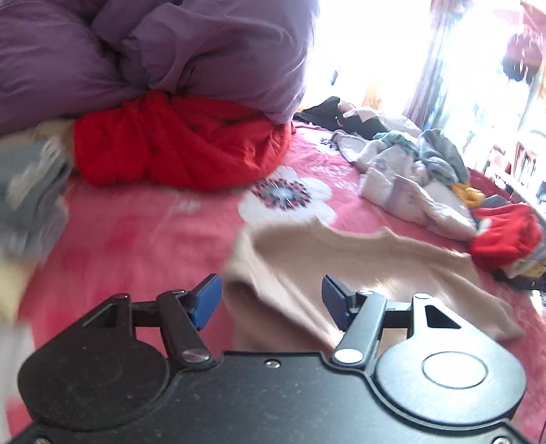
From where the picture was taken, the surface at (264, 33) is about 33.5 cm away.
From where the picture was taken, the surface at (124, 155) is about 34.4 cm away.
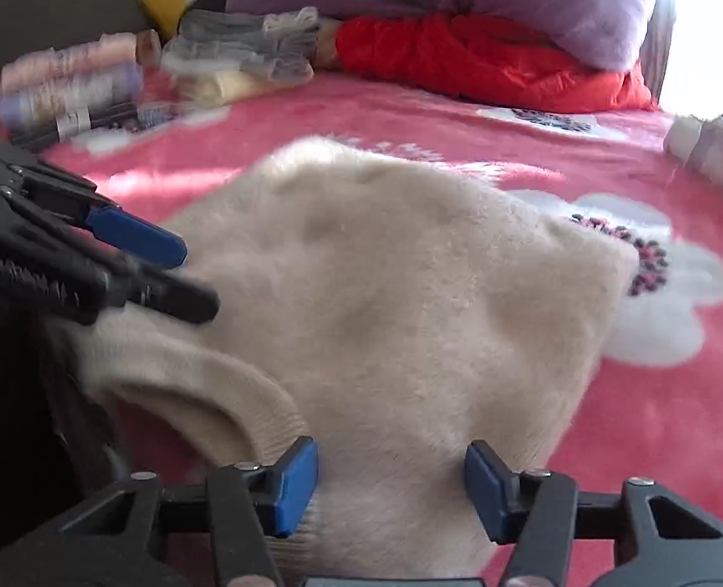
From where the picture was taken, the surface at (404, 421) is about 15.0 cm away.
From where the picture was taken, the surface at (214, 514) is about 7.4 cm away.
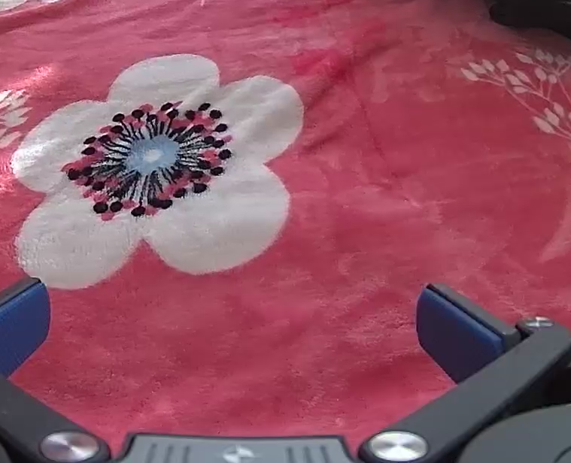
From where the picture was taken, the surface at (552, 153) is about 40.5 cm away.
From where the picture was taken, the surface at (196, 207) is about 36.0 cm away.
